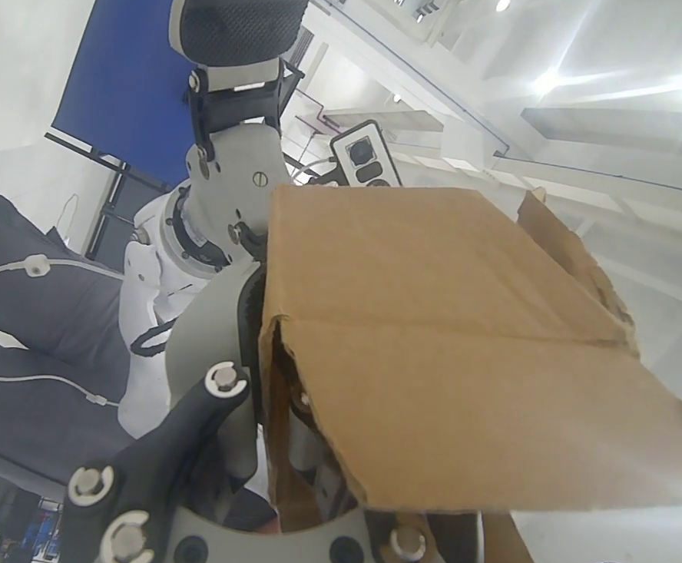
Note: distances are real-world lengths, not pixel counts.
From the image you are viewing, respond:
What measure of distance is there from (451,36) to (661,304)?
611.0 cm

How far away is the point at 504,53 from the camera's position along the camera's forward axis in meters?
7.163

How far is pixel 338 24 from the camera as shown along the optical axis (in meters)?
6.323

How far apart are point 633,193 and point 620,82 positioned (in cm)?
161.3

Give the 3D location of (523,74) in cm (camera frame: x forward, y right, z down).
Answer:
(705.3, 318.6, -362.6)

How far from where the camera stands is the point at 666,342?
6.411 meters

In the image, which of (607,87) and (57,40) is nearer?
(57,40)

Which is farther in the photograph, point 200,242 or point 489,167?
point 489,167

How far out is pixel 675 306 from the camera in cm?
650.7

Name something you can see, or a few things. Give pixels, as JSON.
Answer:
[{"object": "carton", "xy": [428, 340]}]

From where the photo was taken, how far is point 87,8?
0.380 m

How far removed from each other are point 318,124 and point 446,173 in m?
3.474

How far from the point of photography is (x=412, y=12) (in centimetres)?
706.4

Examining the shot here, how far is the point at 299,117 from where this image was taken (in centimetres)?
956.5

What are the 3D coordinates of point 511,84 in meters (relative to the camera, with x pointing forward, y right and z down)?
(7.330, 3.088, -3.590)

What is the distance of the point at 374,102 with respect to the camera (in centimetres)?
932.1

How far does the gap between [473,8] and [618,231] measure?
475.3 cm

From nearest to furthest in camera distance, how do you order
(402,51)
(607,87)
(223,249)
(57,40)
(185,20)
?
1. (185,20)
2. (223,249)
3. (57,40)
4. (607,87)
5. (402,51)
